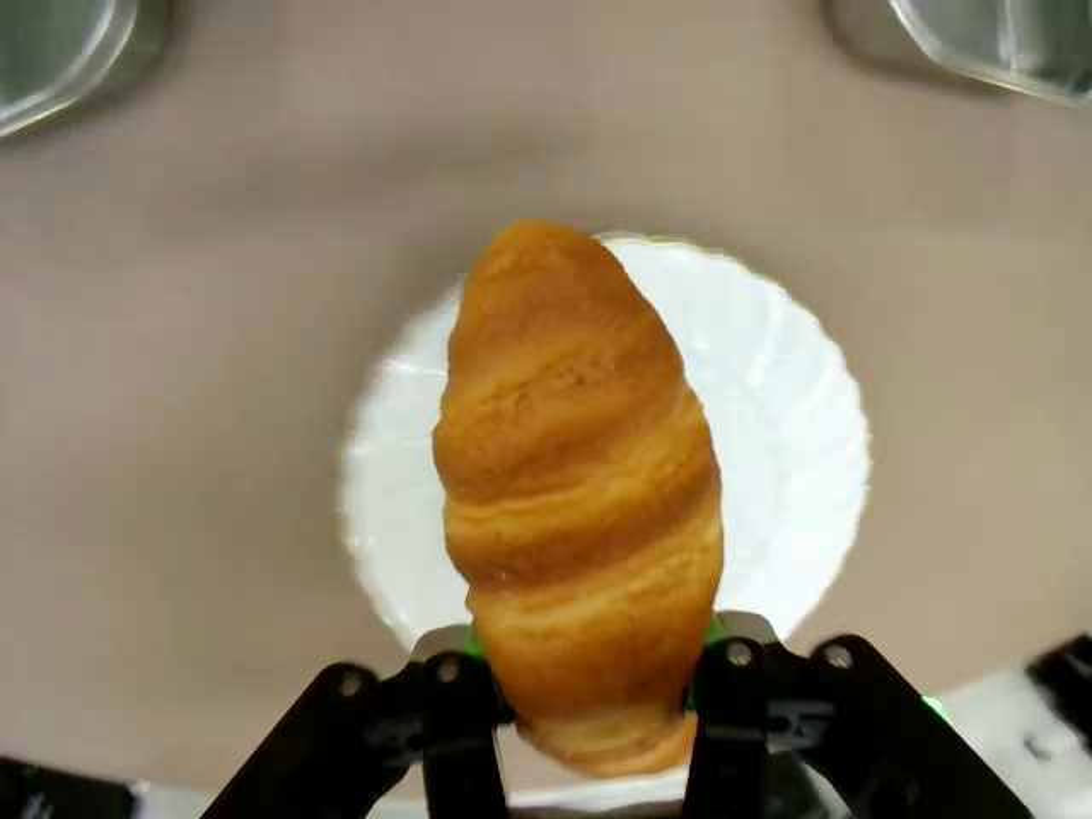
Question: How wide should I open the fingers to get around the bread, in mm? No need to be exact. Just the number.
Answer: 50

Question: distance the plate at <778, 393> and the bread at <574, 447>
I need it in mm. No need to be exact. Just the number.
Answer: 166

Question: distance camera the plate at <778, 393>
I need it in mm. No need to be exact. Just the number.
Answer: 237

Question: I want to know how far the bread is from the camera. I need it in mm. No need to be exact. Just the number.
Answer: 97

